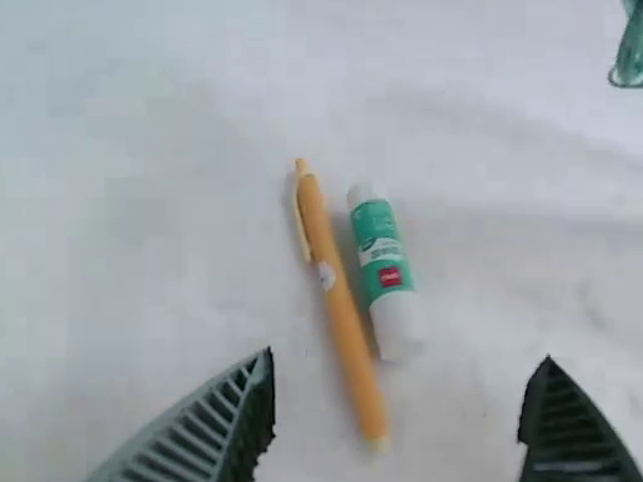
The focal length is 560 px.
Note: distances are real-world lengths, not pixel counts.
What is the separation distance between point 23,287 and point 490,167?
0.258 metres

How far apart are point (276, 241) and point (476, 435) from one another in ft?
0.436

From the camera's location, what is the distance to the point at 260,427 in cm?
11.7

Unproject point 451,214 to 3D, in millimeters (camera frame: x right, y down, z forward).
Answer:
(72, -15, 314)

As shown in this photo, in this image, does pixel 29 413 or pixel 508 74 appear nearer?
pixel 29 413

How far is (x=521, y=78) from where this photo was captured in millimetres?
382

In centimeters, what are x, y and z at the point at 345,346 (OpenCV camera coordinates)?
(1.1, 4.8, 25.5)

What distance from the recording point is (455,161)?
0.337 m

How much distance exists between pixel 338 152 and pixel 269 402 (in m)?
0.229

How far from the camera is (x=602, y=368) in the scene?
263 mm

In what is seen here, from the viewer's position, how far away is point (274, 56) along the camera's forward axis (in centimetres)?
38.2

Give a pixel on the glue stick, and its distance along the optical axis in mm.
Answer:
[393, 315], 259 mm

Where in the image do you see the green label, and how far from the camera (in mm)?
(377,249), 277 mm

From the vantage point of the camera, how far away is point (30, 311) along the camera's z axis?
0.258 metres

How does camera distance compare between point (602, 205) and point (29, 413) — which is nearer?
point (29, 413)

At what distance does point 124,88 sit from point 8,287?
15.2cm

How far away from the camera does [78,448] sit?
0.224 m

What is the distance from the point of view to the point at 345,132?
13.56 inches
